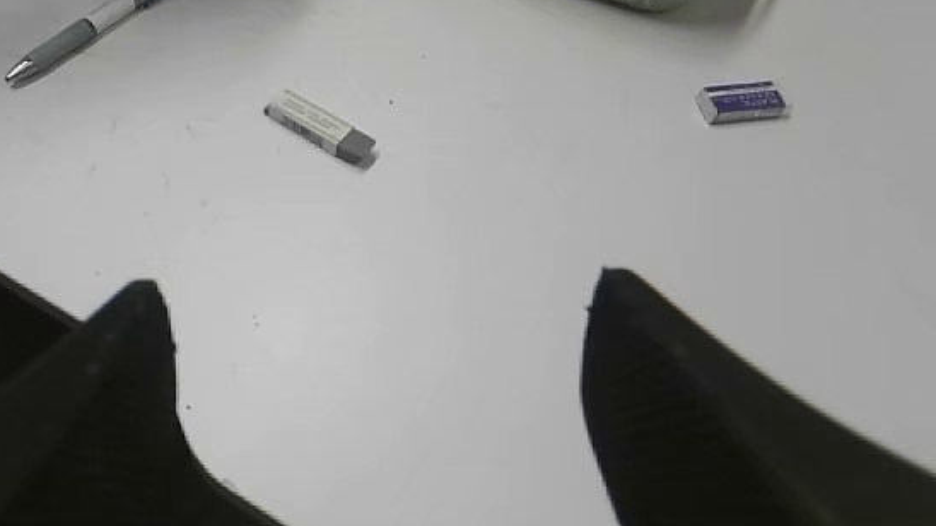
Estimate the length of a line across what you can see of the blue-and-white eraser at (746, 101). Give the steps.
True span: about 4.6 cm
Edges: (700, 106), (783, 98)
Span in the image = sqrt((783 - 700)^2 + (106 - 98)^2) = 83 px
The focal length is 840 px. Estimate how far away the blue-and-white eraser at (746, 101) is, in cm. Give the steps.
Depth = focal length * true span / span in the image = 840 * 4.6 / 83 = 46.6 cm
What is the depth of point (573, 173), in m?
0.43
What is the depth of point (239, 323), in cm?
36.8
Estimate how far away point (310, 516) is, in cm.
32.1
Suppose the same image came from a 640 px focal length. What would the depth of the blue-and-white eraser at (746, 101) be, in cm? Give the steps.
Depth = focal length * true span / span in the image = 640 * 4.6 / 83 = 35.5 cm
